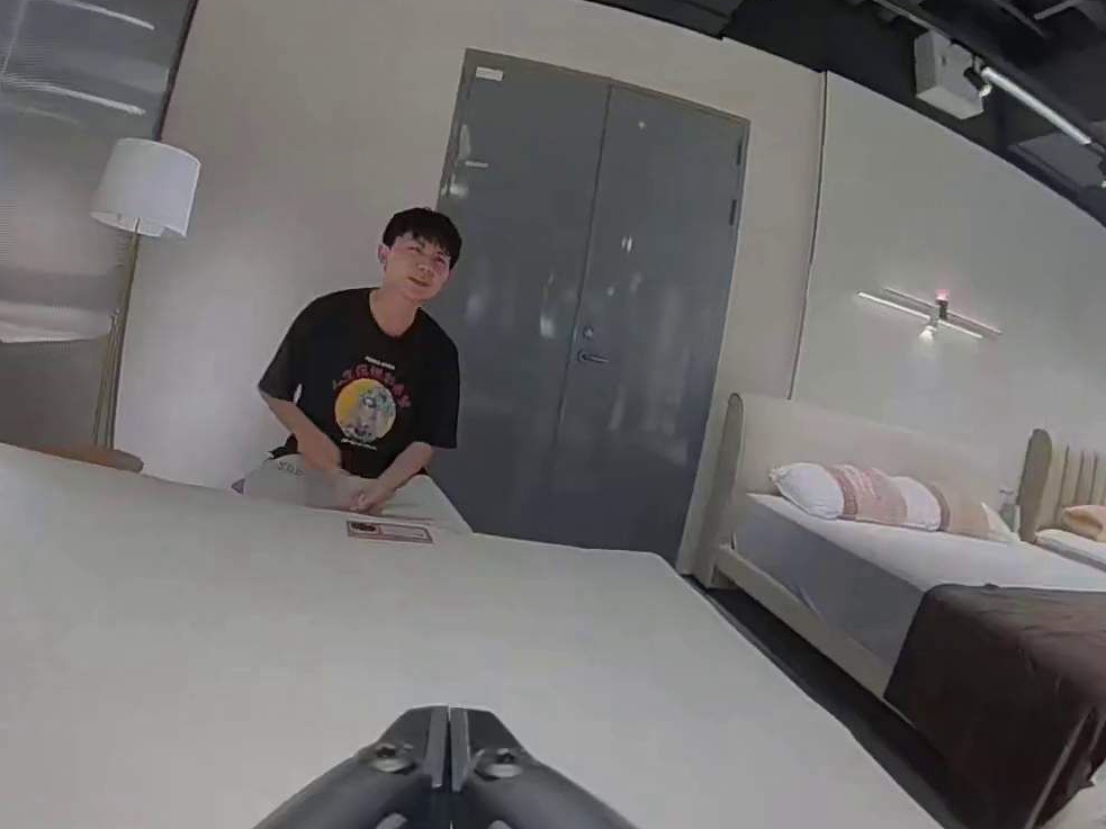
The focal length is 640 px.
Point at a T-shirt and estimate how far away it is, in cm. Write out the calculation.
Pixel: (372, 388)
Edge pixels: (302, 312), (446, 447)
Apparent size = sqrt((446 - 302)**2 + (447 - 312)**2) = 197 px
Physical size ~ 52.9 cm
Depth = focal length * physical size / apparent size = 640 * 52.9 / 197 = 171.9 cm
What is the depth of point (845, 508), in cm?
238.7
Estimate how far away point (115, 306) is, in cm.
259.0
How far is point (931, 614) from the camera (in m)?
1.42
